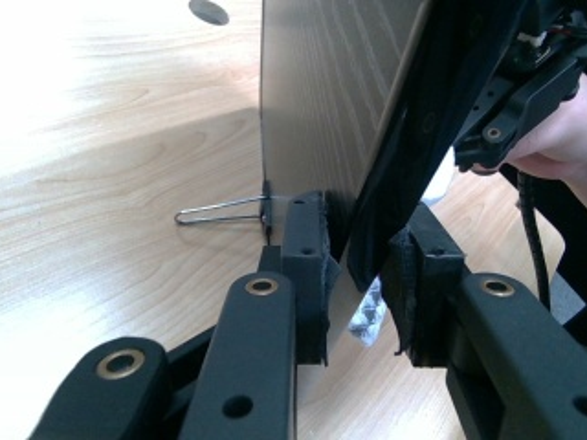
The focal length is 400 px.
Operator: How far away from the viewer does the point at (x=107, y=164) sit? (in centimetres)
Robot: about 31.1 cm
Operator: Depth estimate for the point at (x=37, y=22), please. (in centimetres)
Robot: about 36.1 cm
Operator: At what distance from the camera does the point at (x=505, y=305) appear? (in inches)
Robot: about 2.6 in
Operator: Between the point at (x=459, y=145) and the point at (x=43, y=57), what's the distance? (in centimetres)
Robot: about 34.4 cm
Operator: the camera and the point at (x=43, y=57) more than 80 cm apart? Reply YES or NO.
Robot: NO
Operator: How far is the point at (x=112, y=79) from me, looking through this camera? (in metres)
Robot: about 0.361 m
